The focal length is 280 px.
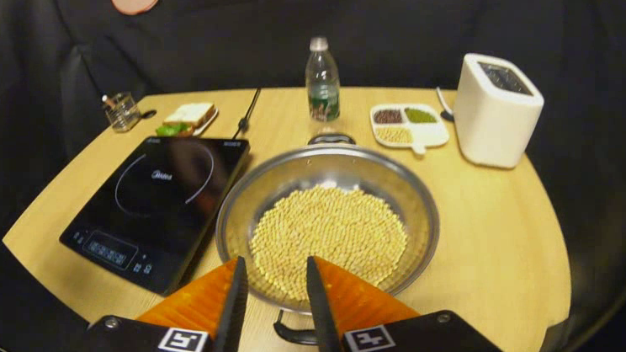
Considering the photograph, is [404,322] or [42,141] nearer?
[404,322]

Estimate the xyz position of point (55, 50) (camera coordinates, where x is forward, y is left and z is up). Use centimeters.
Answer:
(52.9, 93.6, 49.8)

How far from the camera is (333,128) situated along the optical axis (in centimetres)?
48.7

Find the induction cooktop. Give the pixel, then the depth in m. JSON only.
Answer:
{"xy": [158, 201], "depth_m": 0.334}

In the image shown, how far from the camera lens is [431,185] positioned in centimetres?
39.0

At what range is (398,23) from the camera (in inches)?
22.37

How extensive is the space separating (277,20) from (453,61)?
0.508 m

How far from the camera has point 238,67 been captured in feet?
2.404

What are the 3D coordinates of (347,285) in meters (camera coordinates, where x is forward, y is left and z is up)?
(0.119, -0.018, -0.060)

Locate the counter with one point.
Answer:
(490, 256)

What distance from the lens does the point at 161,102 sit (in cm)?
70.6

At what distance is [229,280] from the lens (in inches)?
4.72

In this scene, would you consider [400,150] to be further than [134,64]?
No

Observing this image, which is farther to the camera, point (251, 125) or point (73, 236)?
point (251, 125)

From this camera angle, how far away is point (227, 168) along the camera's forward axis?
383 mm

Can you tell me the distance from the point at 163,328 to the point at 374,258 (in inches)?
10.26

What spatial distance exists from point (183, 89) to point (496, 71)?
901 millimetres

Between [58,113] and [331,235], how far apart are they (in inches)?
47.19

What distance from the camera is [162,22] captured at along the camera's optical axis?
0.587m
